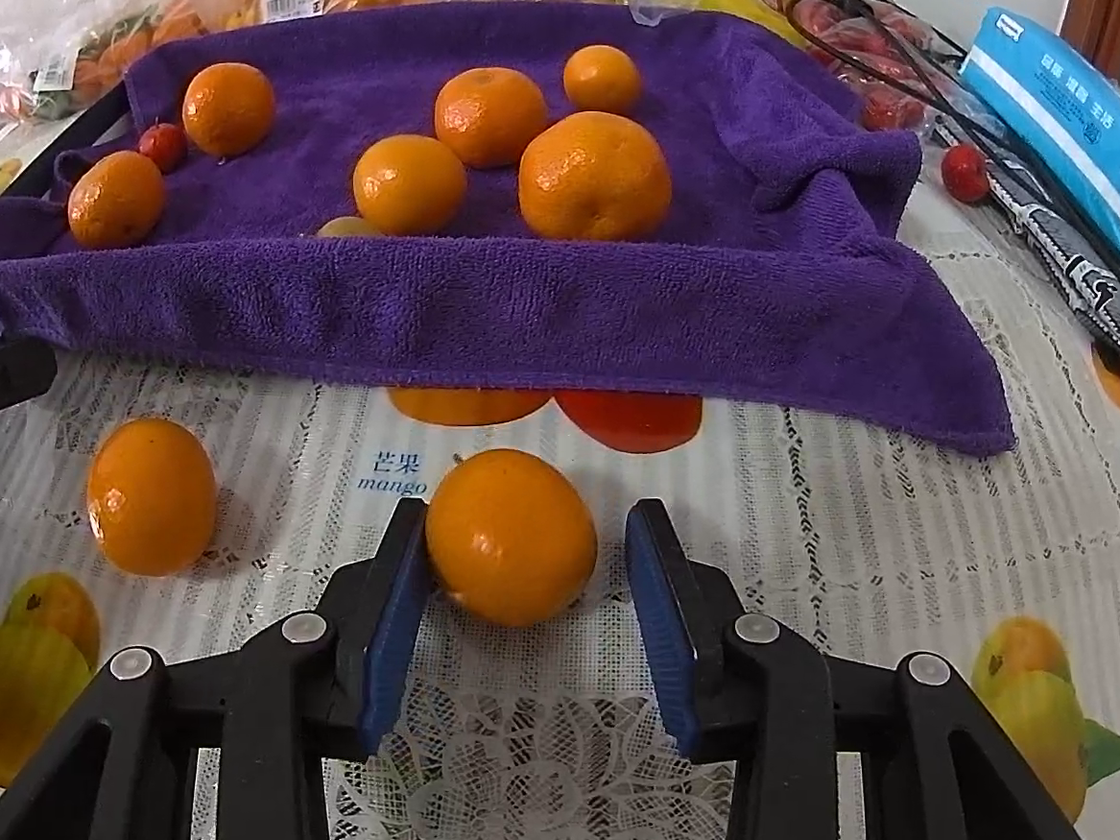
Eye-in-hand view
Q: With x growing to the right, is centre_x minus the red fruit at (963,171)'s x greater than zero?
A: no
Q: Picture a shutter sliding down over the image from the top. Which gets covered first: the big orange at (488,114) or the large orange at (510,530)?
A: the big orange
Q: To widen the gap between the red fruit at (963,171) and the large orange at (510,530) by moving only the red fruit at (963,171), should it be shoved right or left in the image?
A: right
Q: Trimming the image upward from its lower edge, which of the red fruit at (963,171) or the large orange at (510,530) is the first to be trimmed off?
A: the large orange
